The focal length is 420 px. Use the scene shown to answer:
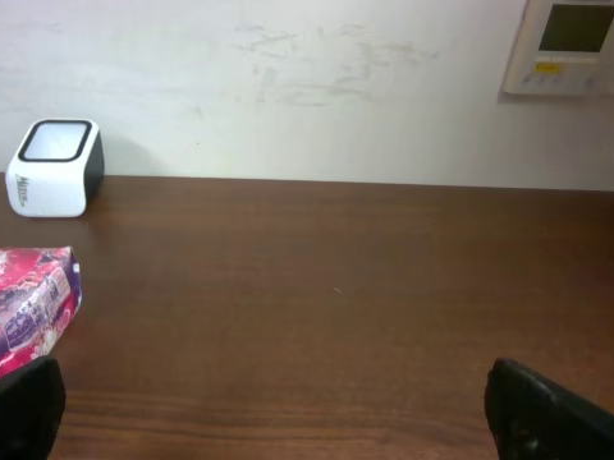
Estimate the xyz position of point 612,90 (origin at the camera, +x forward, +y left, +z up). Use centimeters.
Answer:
(61.9, -42.6, 19.7)

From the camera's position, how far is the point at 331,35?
54.6cm

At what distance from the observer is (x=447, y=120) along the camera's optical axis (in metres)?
0.621

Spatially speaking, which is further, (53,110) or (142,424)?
(53,110)

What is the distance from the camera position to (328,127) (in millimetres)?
605

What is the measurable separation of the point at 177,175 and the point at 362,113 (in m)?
0.289

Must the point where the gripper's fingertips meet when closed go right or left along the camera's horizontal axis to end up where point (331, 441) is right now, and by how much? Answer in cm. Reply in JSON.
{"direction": "right", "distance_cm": 2.4}

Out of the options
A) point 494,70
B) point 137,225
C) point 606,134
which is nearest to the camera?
point 137,225

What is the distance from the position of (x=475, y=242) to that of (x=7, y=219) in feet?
1.848

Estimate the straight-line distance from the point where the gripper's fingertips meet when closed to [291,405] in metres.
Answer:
0.209

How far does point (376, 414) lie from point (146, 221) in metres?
0.343

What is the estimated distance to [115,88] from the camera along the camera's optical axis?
54.5cm

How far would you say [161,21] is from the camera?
513mm

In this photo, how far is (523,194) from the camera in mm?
660

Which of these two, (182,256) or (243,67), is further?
(243,67)

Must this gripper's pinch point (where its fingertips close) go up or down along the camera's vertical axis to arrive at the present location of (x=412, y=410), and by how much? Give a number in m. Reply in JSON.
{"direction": "down", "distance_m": 0.090}

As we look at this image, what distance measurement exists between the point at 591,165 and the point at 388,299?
19.24 inches

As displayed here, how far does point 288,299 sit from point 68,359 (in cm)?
18.8

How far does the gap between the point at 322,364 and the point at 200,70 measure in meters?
0.421

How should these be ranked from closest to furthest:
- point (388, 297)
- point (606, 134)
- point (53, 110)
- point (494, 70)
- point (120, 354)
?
1. point (120, 354)
2. point (388, 297)
3. point (53, 110)
4. point (494, 70)
5. point (606, 134)

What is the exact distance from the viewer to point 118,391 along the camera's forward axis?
278 millimetres

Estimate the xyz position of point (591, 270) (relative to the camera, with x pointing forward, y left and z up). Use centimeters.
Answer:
(48.3, -31.1, -4.4)

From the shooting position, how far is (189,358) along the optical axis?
311mm

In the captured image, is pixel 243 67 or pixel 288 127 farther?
pixel 288 127

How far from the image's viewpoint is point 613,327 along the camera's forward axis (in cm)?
39.7

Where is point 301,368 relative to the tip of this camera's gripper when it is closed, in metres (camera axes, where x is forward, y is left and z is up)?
(0.220, -0.004, -0.070)

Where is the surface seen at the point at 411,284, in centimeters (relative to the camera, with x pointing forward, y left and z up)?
(42.7, -10.3, -5.4)
